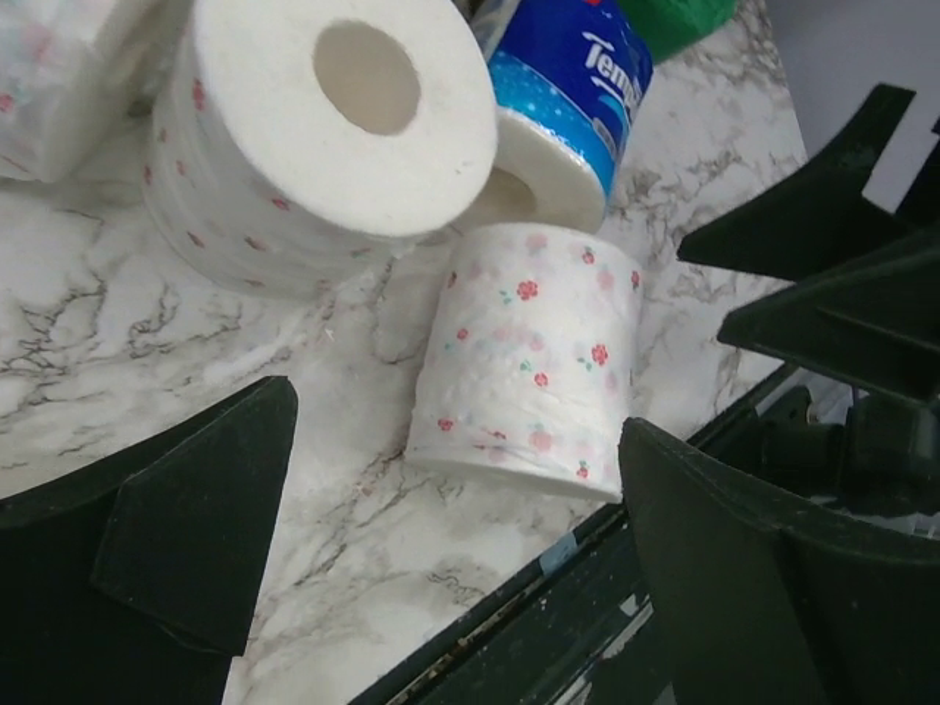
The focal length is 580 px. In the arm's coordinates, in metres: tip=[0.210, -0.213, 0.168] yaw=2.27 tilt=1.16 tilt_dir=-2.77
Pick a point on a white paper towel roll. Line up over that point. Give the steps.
White paper towel roll: at (523, 382)
Spot straight below the gripper: (271, 447)
Error right in the image ≈ 0.077 m
Error up in the image ≈ 0.026 m
Image right, in the arm's axes = (cos(yaw), sin(yaw)) = (cos(2.27), sin(2.27)) = (-0.644, 0.765)
Image up, in the arm's axes = (-sin(yaw), cos(yaw)) = (-0.765, -0.644)
Move = error right · image right + error up · image up = 0.077 · (-0.644, 0.765) + 0.026 · (-0.765, -0.644) = (-0.069, 0.042) m
Target = tip + move = (0.210, -0.213) + (-0.069, 0.042) = (0.141, -0.171) m
Distance to move = √((-0.069)² + 0.042²) = 0.081 m
Lined up before moving (within 0.02 m)? 0.081 ≥ 0.02, so no
